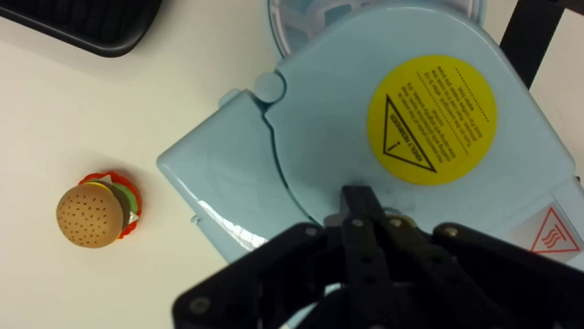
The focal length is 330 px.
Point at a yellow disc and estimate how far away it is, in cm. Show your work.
Location: (432, 119)
Edge pixels: (367, 120), (497, 120)
Size in the image = 497 - 367 = 130 px
Physical size ≈ 6.6 cm
Depth = focal length * physical size / size in the image = 330 * 6.6 / 130 = 16.8 cm
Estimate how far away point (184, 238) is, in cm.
40.9
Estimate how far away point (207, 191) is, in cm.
17.1
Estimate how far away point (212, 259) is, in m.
0.41
